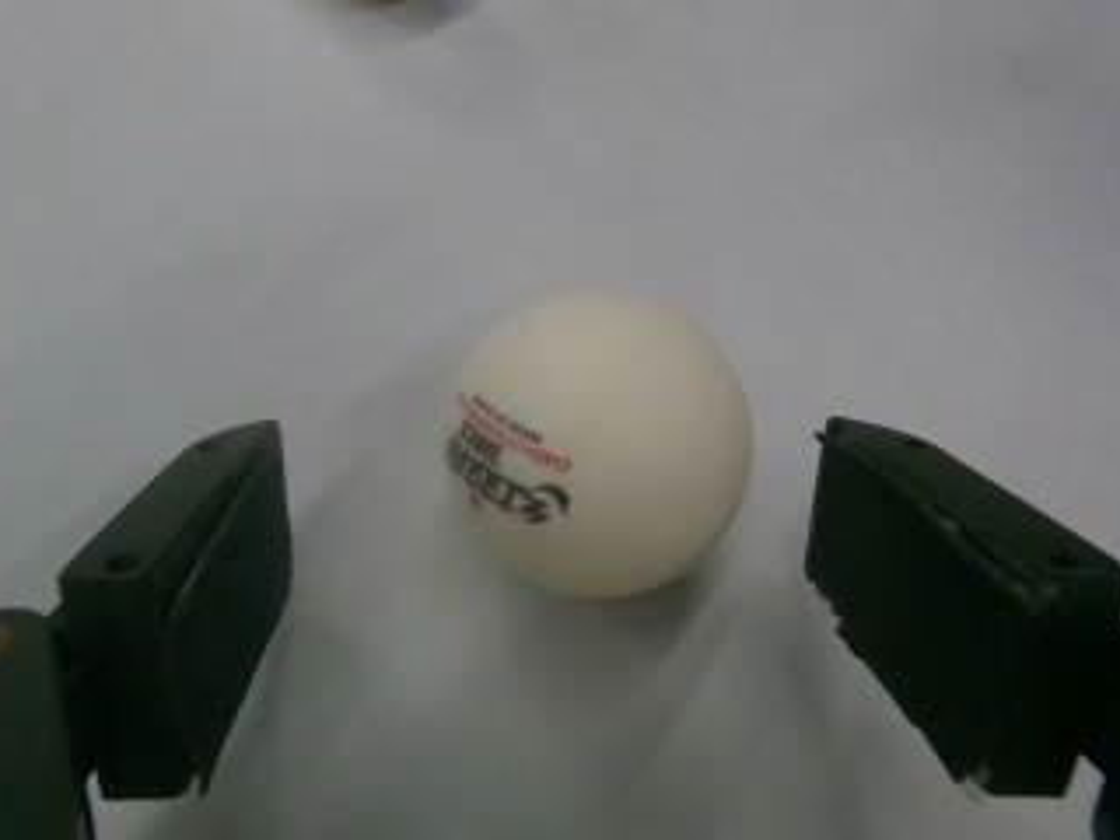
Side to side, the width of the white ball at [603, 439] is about 36 millimetres.
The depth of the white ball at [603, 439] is 84 millimetres.
